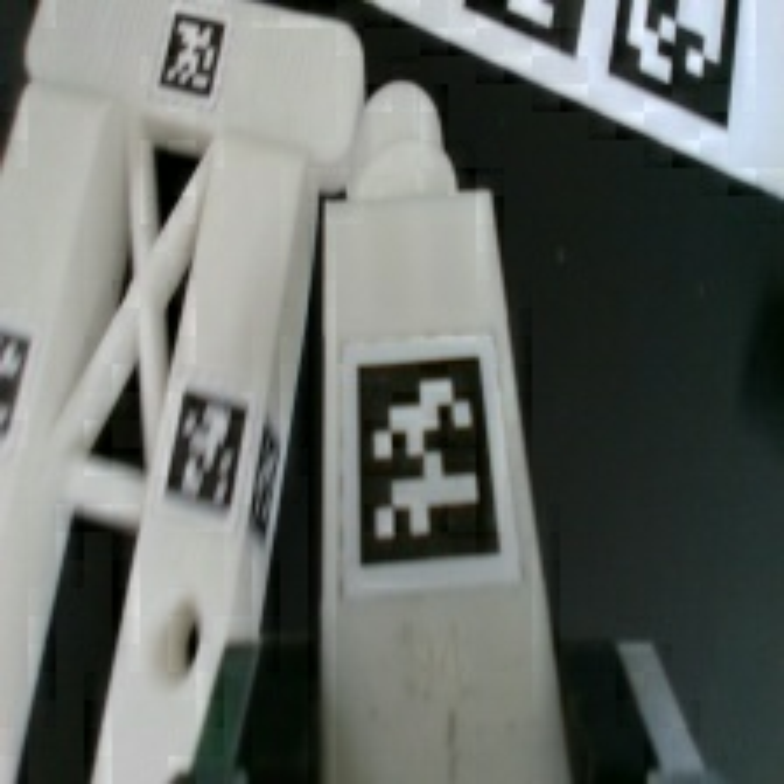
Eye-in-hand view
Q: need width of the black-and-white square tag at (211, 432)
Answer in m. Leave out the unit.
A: 0.019
